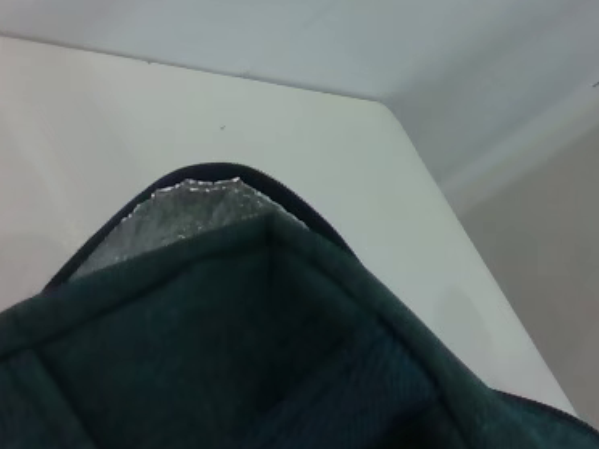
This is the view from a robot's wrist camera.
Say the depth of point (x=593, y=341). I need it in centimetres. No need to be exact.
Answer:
150 cm
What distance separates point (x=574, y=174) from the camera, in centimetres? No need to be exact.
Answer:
147 cm
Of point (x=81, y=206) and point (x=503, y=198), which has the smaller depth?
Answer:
point (x=81, y=206)
